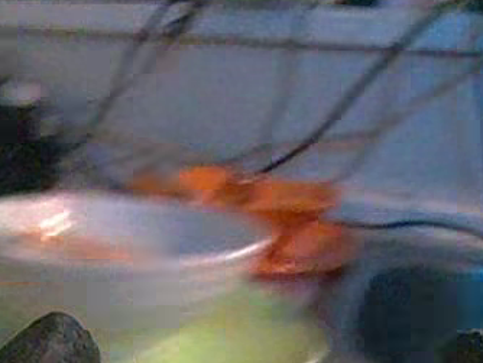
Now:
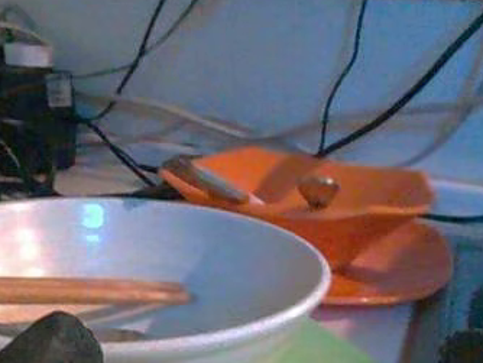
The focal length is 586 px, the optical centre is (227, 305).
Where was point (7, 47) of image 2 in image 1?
[4, 86]
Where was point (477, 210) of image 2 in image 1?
[389, 217]
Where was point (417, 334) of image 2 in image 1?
[322, 292]
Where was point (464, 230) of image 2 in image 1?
[378, 232]
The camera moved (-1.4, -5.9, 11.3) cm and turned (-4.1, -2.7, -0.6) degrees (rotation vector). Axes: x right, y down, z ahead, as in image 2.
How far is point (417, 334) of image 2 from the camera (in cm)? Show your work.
Match in image 1: (322, 292)
Lens distortion: small
Corrected for the turn = (322, 292) rotated by (4.1, 2.7, 0.6) degrees = (351, 251)
Parallax in y = 251 - 334 = -83 px
Pixels from centre = 251 - 305 = -54 px
Depth = (focal length × move down - pixels from centre × move ahead) / parallax = (586 × (-5.9) - (-54) × 11.3) / (-83) = (-3457.4 - (-610.2)) / (-83) = -2847.2 / (-83) = 34.3 cm
